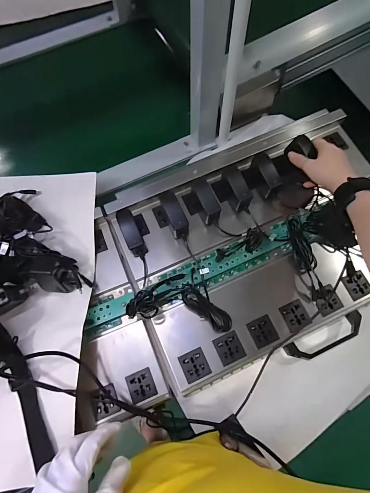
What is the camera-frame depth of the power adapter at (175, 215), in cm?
49.5
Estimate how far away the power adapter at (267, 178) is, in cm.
51.3
